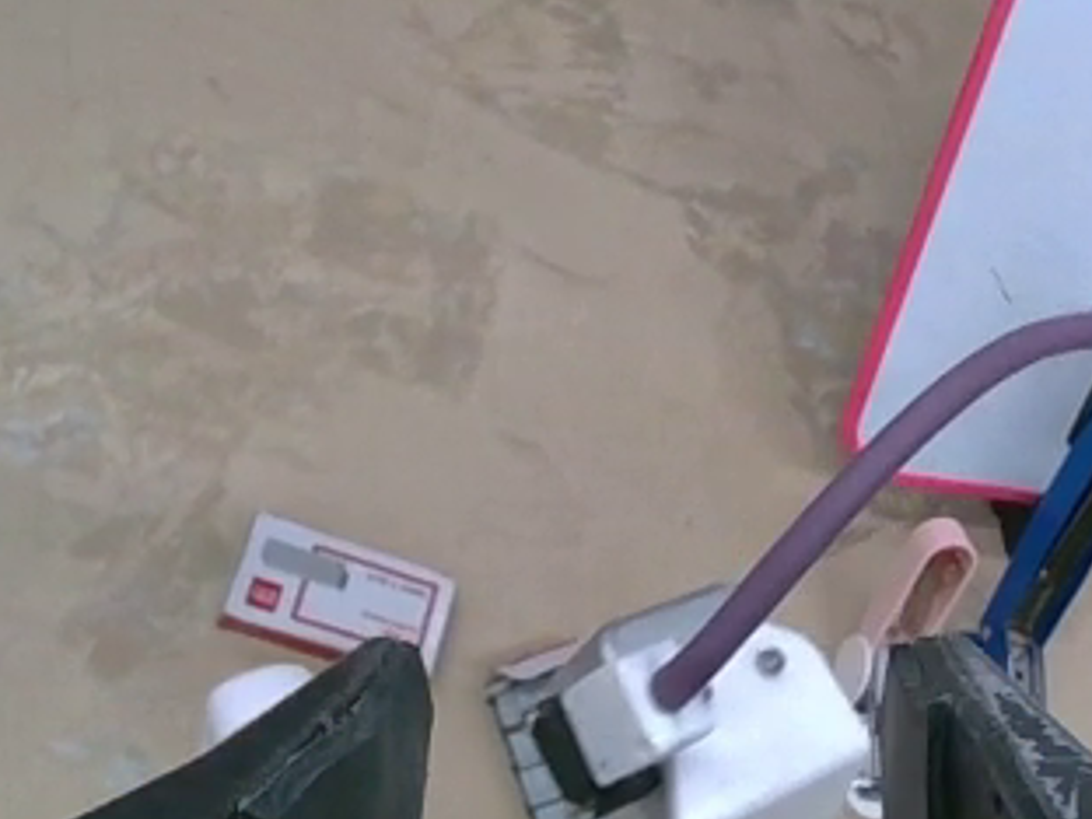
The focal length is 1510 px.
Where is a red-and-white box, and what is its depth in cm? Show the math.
Position in the image: (323, 593)
Edges: (240, 567), (442, 635)
Apparent size = √((442 - 240)² + (635 - 567)²) = 213 px
Actual size ≈ 6.8 cm
Distance = focal length · actual size / apparent size = 1510 · 6.8 / 213 = 48.2 cm
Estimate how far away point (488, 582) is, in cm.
52.6
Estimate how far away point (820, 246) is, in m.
0.663
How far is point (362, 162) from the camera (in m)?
0.574
